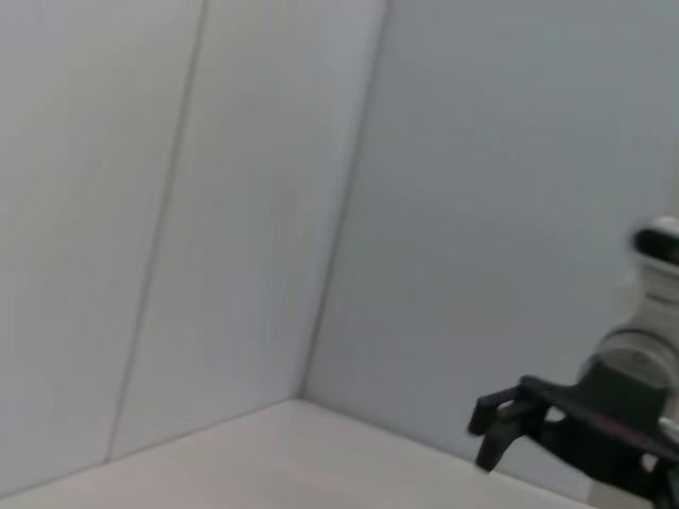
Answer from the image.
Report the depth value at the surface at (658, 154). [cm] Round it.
around 73 centimetres
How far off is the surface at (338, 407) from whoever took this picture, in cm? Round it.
around 86 centimetres
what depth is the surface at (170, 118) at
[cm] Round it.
around 51 centimetres
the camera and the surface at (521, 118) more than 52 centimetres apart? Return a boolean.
true
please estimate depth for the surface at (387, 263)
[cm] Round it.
around 84 centimetres
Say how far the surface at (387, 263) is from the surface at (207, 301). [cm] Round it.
around 29 centimetres
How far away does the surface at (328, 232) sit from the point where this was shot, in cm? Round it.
around 83 centimetres
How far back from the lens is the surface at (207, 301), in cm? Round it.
around 62 centimetres
